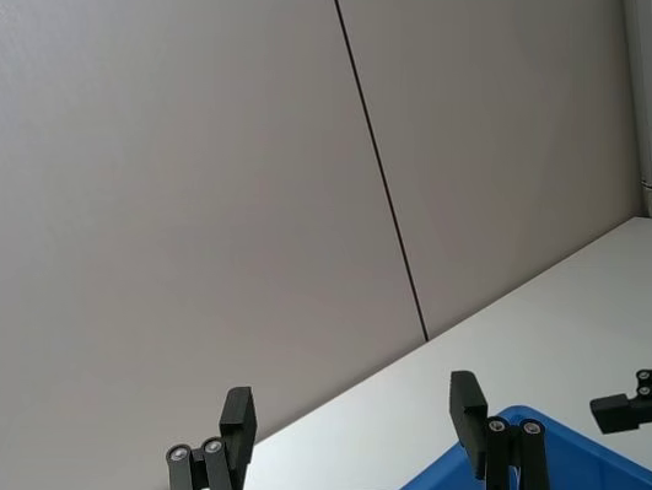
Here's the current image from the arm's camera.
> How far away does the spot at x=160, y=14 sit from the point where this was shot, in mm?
420
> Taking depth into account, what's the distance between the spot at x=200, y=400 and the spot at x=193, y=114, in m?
0.282
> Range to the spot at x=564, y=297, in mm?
601
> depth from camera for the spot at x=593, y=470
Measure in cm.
31.0
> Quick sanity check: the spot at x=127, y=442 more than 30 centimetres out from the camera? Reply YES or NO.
YES.
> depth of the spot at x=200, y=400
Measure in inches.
19.4
